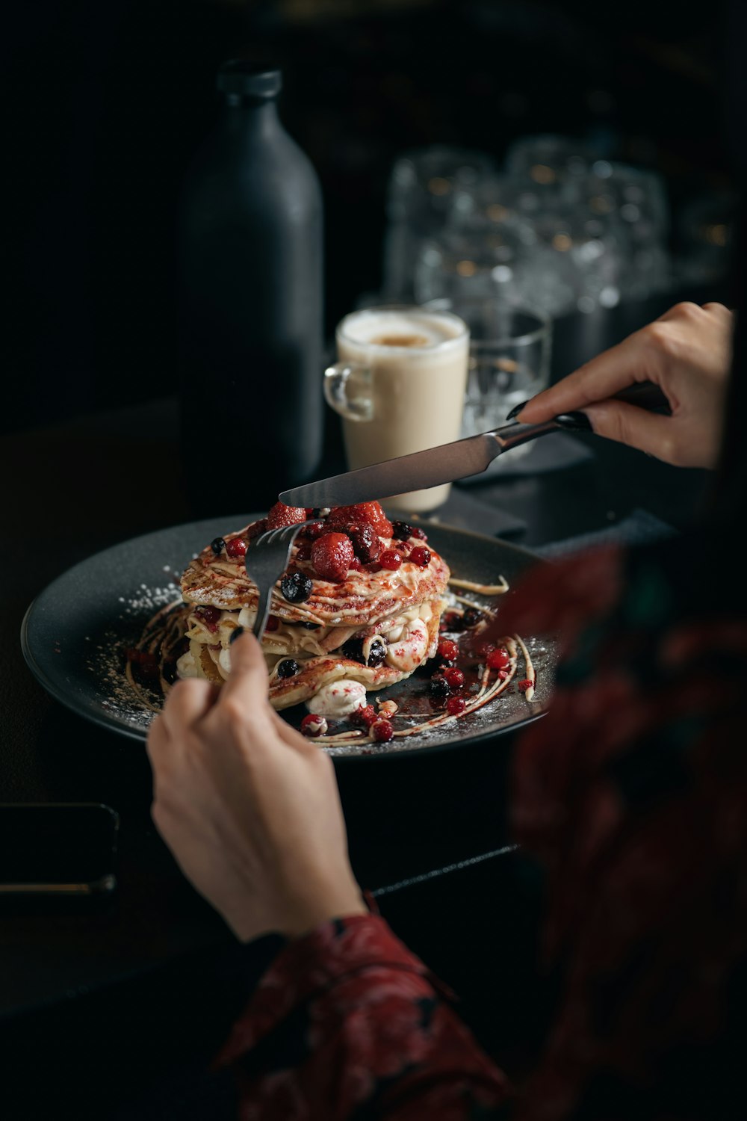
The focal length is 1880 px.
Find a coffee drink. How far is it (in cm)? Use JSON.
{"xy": [399, 388], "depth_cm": 115.4}
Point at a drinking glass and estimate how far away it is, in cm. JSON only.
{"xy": [500, 359], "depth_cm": 124.0}
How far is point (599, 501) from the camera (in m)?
1.167
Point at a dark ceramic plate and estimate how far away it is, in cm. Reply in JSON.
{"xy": [152, 582], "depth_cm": 100.7}
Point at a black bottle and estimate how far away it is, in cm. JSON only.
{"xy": [251, 305], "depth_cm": 111.3}
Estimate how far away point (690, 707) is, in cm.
61.3
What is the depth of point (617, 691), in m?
0.618
